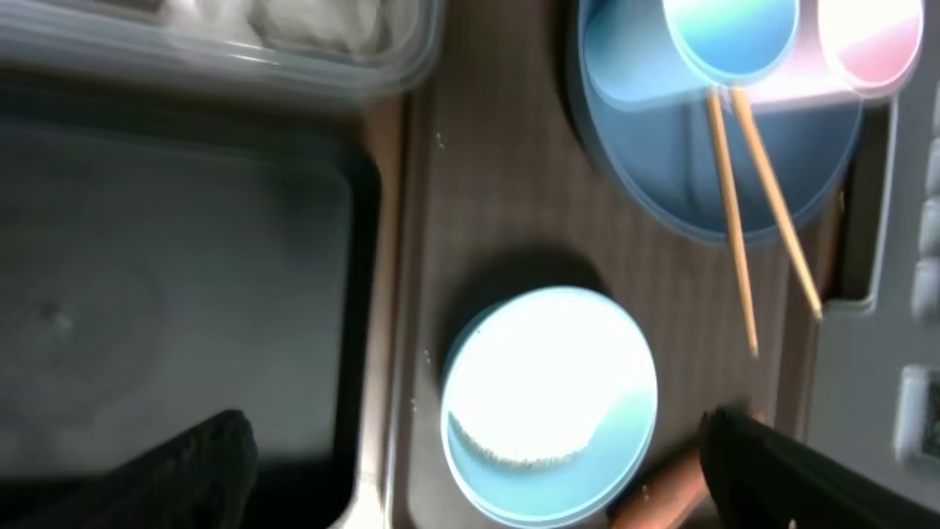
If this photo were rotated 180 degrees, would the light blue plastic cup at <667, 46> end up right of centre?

No.

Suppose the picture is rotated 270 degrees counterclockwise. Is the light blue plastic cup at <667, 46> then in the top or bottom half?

Bottom.

